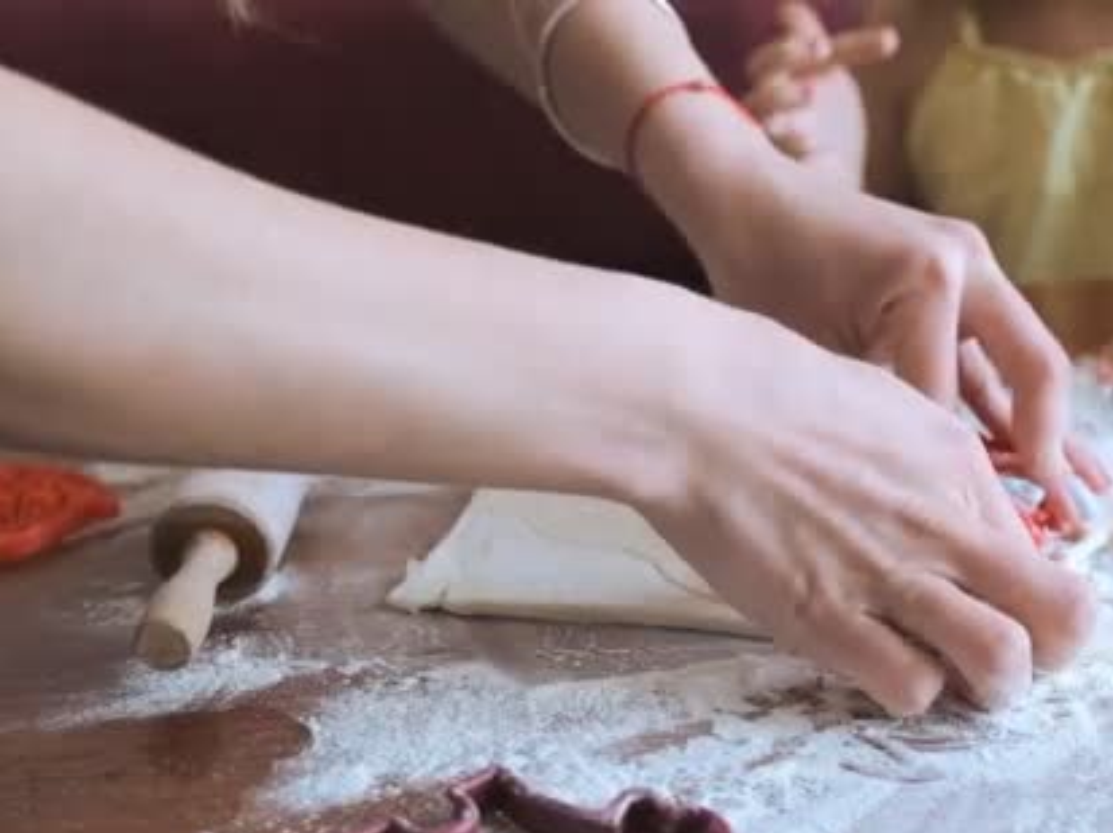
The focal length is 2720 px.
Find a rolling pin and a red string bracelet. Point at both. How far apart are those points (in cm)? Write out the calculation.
Rolling pin: at (214, 553), depth ≈ 111.1 cm
Red string bracelet: at (666, 95), depth ≈ 122.5 cm
Difference in the image plane ≈ 27.1 cm
Depth difference = 122.5 − 111.1 = 11.4 cm
Distance = √(difference in the image plane² + depth difference²) = √(27.1² + 11.4²) = 29.4 cm
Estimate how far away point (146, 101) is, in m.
1.69
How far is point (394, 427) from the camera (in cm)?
92.8
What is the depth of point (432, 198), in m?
1.76
